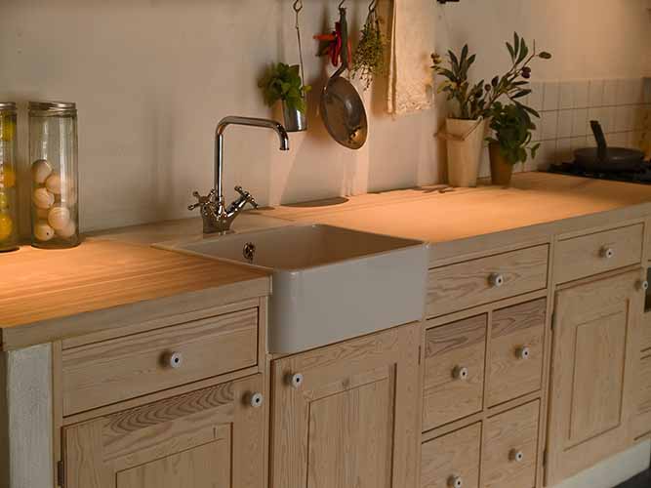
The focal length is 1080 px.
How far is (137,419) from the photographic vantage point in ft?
6.32

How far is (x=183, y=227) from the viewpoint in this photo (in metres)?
2.65

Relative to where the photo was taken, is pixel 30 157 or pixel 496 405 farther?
pixel 496 405

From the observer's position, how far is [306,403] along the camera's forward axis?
88.5 inches

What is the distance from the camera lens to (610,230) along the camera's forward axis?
3.11 m

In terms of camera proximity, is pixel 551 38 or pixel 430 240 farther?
pixel 551 38

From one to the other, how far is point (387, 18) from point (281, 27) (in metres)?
0.42

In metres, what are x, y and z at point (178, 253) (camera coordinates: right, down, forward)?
(-0.32, 0.02, 2.34)

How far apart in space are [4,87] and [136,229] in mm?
469

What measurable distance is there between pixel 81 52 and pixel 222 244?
0.55 m

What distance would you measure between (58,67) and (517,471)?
1.62 meters

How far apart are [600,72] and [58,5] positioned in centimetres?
241

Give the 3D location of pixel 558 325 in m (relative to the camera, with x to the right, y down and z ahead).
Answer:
(0.64, 0.23, 2.98)

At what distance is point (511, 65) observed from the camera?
12.2 feet

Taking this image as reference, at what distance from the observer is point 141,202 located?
267 centimetres

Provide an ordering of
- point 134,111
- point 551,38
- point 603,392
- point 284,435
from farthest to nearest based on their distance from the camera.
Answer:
1. point 551,38
2. point 603,392
3. point 134,111
4. point 284,435

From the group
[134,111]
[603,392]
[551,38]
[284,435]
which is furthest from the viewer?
[551,38]

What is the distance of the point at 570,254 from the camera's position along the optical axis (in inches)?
117

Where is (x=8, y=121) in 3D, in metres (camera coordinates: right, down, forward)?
(-0.67, -0.26, 2.29)

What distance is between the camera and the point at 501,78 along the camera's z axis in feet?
12.0

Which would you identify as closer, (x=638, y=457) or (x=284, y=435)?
(x=284, y=435)

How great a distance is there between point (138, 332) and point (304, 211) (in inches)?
43.1

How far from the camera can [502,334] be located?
2.80 m
